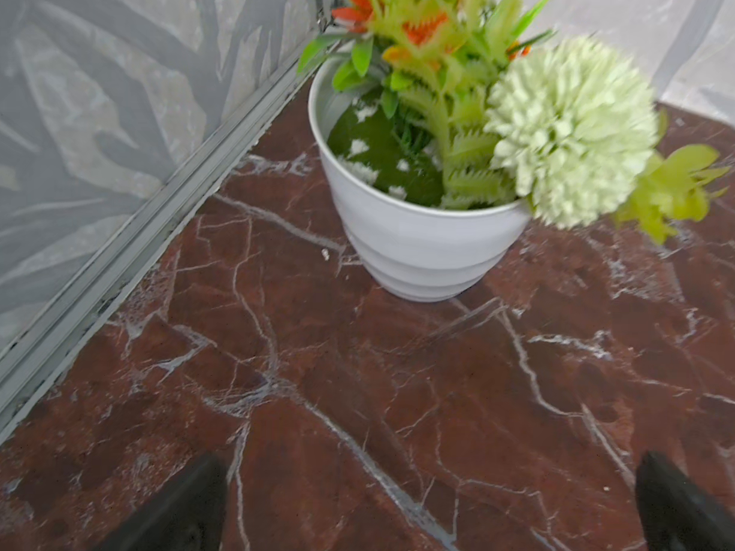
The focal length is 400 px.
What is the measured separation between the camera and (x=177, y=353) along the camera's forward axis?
261 millimetres

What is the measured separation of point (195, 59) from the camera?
368 millimetres

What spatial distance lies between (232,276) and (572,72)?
0.763 feet

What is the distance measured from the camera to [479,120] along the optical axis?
0.14 m

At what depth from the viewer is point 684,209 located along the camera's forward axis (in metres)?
0.17

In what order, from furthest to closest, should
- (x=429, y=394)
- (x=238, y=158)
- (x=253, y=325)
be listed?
(x=238, y=158), (x=253, y=325), (x=429, y=394)

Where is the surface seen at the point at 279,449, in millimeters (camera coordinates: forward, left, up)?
(233, 44, -86)

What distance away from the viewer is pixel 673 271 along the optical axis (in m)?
0.27

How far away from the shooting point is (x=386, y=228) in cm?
18.0

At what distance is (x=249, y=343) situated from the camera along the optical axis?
26.1cm

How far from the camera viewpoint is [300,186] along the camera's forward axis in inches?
12.50

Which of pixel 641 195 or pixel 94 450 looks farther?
pixel 94 450

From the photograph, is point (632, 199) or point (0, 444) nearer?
point (632, 199)

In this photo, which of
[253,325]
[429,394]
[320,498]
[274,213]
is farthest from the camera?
[274,213]

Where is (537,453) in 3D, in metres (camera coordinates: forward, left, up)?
(0.222, -0.097, -0.094)

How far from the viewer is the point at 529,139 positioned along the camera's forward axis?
0.13 meters

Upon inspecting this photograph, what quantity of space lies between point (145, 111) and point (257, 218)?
0.438 ft

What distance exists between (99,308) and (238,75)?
0.24 metres

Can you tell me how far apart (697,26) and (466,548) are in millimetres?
461

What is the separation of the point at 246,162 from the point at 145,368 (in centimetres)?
15.4

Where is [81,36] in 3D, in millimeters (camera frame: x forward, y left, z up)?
(284, 180, 145)

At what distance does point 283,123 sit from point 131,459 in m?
0.24

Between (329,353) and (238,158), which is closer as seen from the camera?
(329,353)
